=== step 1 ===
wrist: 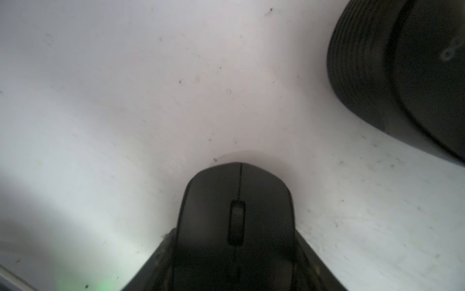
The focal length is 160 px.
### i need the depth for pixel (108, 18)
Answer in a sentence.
Pixel (108, 18) appears at a camera distance of 85 mm.

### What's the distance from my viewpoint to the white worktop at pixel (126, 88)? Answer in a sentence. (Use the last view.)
Along the camera's viewing axis, the white worktop at pixel (126, 88) is 88 mm out.

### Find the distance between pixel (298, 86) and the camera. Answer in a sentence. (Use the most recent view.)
From where the picture was taken, pixel (298, 86) is about 80 mm away.

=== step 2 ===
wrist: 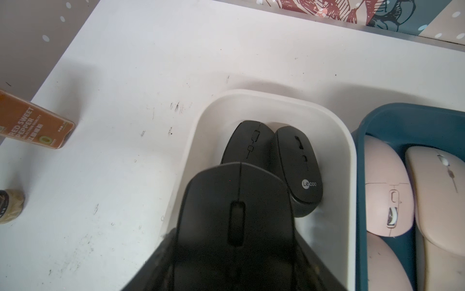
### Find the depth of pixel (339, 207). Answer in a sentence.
Pixel (339, 207) sits 151 mm from the camera.

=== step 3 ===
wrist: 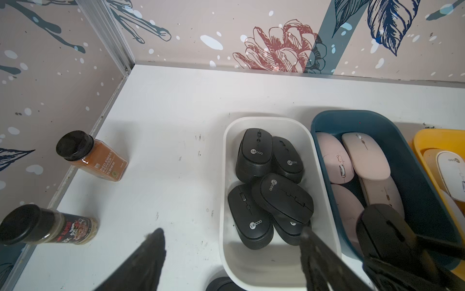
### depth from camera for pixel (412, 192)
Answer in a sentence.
The distance between the lens and pixel (412, 192) is 275 mm.

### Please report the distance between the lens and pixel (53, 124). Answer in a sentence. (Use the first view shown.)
The camera sees pixel (53, 124) at a depth of 94 mm.

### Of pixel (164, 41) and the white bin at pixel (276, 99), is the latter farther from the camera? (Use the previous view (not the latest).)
No.

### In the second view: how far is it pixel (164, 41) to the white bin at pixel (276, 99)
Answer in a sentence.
Between pixel (164, 41) and the white bin at pixel (276, 99), the distance is 238 mm.

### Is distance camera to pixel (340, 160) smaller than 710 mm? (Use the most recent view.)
Yes.

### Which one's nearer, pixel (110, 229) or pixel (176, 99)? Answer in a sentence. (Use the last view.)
Looking at pixel (110, 229) and pixel (176, 99), the camera sits closer to pixel (110, 229).

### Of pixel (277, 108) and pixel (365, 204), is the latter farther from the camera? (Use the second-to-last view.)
No.

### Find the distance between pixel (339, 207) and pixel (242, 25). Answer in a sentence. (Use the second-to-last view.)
From pixel (339, 207) to pixel (242, 25) it is 300 mm.

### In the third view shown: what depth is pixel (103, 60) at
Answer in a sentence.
Along the camera's viewing axis, pixel (103, 60) is 449 mm out.

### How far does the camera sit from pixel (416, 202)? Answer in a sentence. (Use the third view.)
Seen from the camera, pixel (416, 202) lies at a depth of 269 mm.

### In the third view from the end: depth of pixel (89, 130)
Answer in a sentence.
The camera's distance to pixel (89, 130) comes out to 92 mm.

